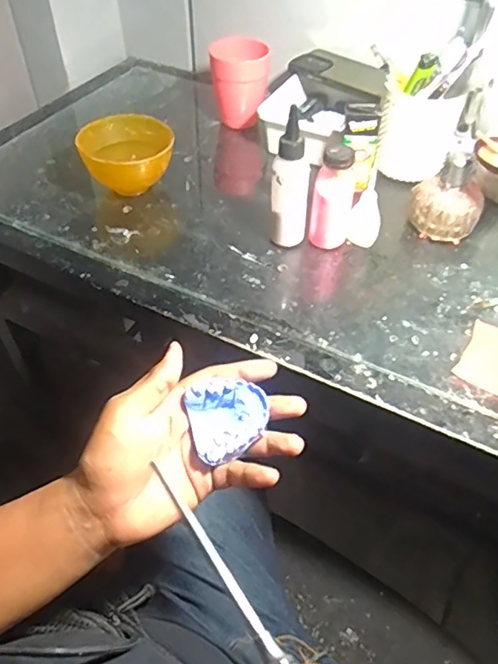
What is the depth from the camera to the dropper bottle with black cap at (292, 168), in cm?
55.1
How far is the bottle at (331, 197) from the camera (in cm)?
56.1
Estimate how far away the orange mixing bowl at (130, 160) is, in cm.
64.8
